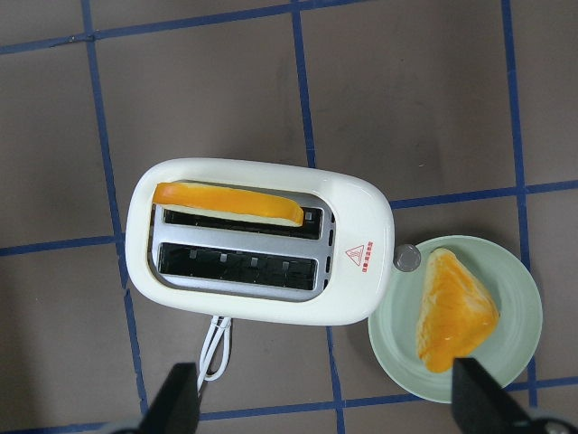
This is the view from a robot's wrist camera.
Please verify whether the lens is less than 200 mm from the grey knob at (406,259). nope
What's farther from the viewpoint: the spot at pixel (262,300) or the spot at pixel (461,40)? the spot at pixel (461,40)
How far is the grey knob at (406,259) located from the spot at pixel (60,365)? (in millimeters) around 461 mm
